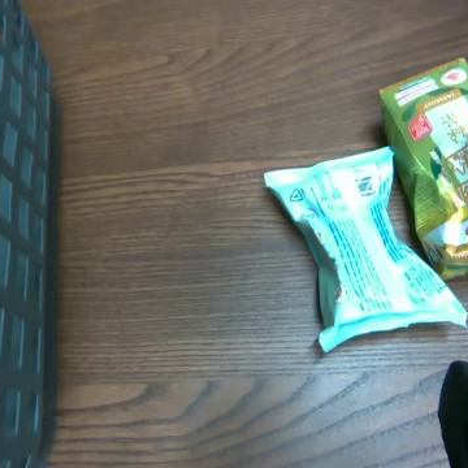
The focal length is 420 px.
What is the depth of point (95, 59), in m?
0.396
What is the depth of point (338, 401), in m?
0.249
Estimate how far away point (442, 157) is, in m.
0.250
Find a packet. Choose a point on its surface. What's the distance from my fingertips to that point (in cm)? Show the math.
Where the fingertips would meet: pixel (207, 384), depth ≈ 9.5 cm
Packet: pixel (384, 293), depth ≈ 23.6 cm
Ahead = object depth - fingertip depth = 23.6 - 9.5 = 14.1 cm
Right of the fingertips ≈ 9.8 cm
Down from the fingertips ≈ -0.1 cm
Straight-line distance = √(ahead² + right² + down²) = √(14.1² + 9.8² + (-0.1)²) = 17.2 cm
